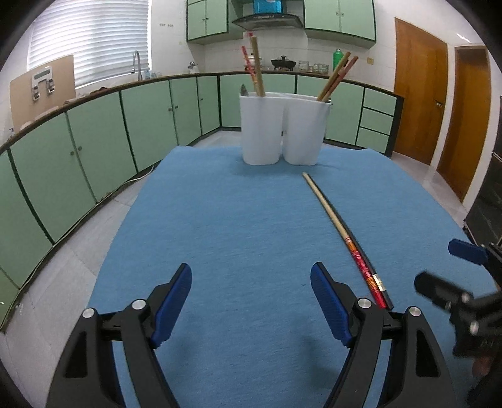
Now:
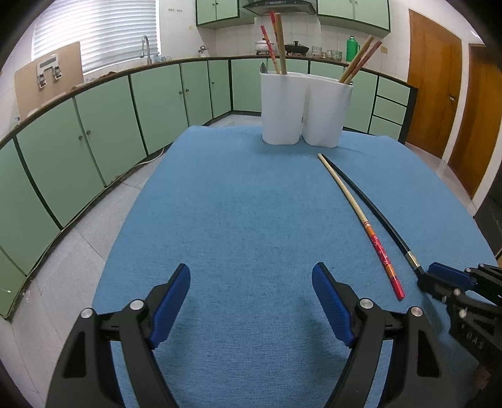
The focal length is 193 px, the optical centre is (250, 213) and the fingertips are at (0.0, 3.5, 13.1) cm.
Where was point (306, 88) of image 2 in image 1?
[283, 108]
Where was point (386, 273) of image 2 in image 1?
[367, 286]
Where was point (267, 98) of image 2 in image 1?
[246, 120]
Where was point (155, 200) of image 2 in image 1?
[144, 215]
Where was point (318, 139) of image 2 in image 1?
[298, 157]
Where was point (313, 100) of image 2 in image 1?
[291, 119]
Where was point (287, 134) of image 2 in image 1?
[266, 154]
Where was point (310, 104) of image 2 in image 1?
[288, 124]
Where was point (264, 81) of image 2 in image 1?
[243, 103]
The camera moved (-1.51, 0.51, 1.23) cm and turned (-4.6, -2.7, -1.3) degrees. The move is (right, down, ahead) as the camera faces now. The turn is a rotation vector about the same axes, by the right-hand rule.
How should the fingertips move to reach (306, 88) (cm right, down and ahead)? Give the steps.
Match in image 1: (283, 108)
Lens distortion: too large to triangulate
Estimated depth ≈ 22.9 cm
Right of the camera ≈ 8.0 cm
Down from the camera ≈ -18.2 cm
From the fingertips = (right, down, depth) - fingertips = (8.0, -18.2, 22.9) - (0.0, 3.5, 13.1) = (8.0, -21.7, 9.8) cm
Is that point where the fingertips would close? no
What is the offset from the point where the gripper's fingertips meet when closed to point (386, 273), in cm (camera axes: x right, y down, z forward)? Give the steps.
Match in image 1: (367, 286)
Lens distortion: too large to triangulate
Estimated depth ≈ 13.6 cm
Right of the camera ≈ 12.2 cm
Down from the camera ≈ 5.4 cm
From the fingertips = (right, down, depth) - fingertips = (12.2, 5.4, 13.6) - (0.0, 3.5, 13.1) = (12.2, 1.9, 0.5) cm
Is that point where the fingertips would close? no
